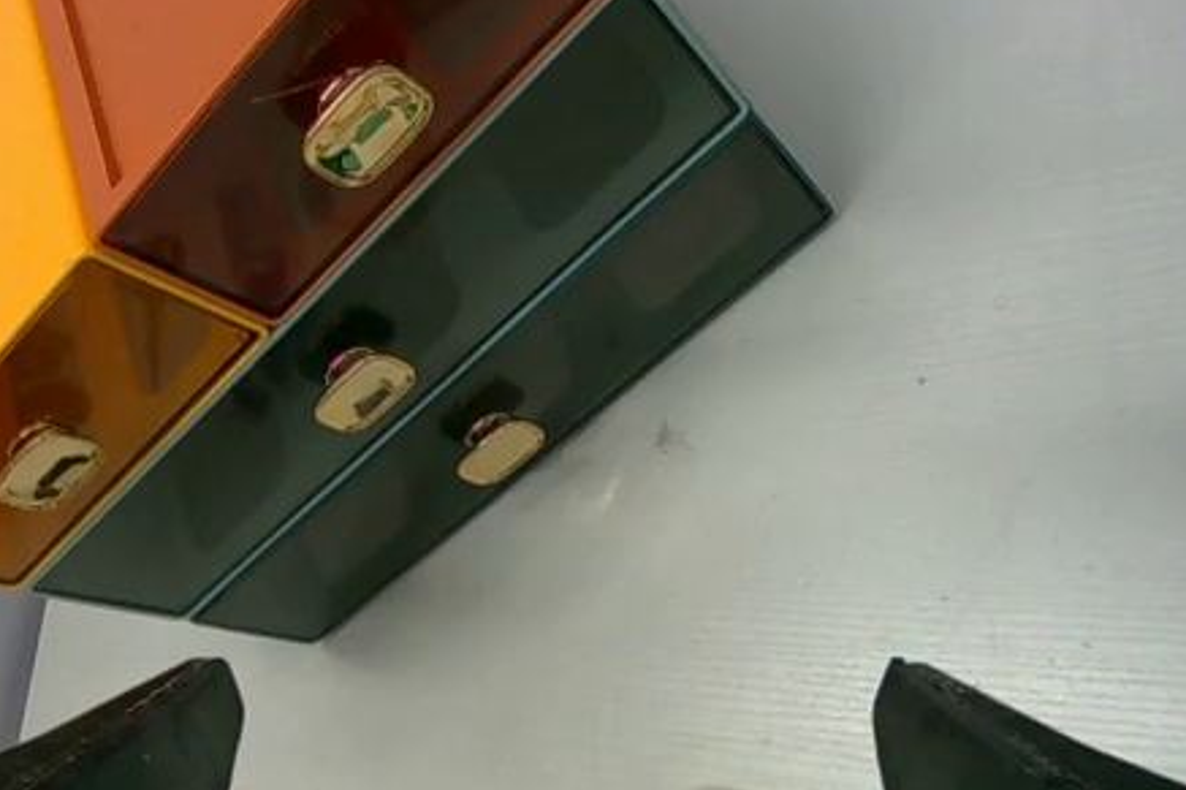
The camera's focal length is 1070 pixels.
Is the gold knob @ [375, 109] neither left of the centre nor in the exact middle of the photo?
no
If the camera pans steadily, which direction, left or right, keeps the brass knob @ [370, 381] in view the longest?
left
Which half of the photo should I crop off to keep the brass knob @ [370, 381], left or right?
right
